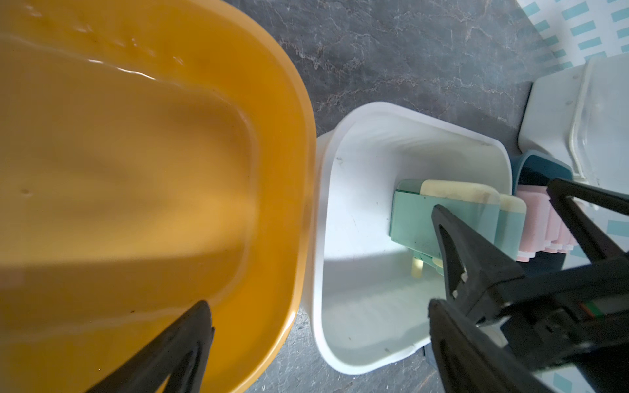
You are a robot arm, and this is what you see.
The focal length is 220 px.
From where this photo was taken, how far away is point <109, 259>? 12.1 cm
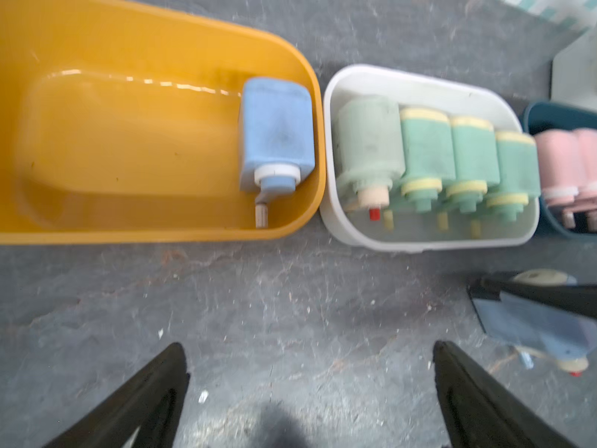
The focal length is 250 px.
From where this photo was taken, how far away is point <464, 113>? 29.3 cm
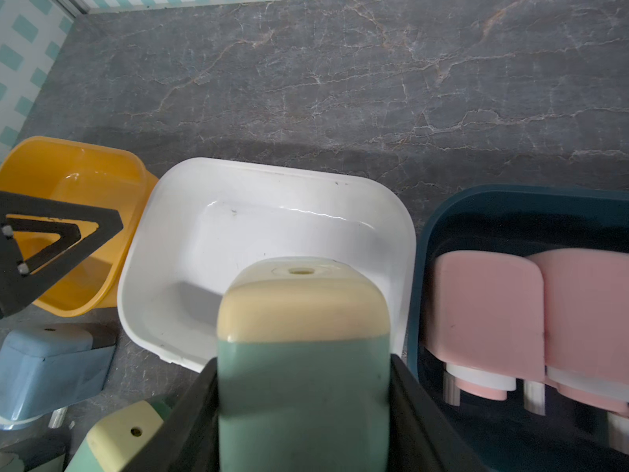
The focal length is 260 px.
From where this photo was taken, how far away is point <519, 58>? 27.0 cm
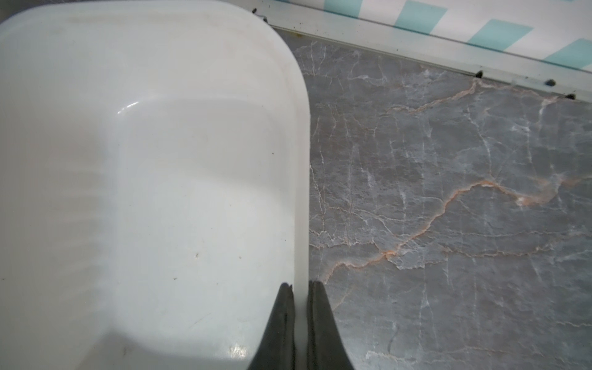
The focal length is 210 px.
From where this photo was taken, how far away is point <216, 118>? 14.5 cm
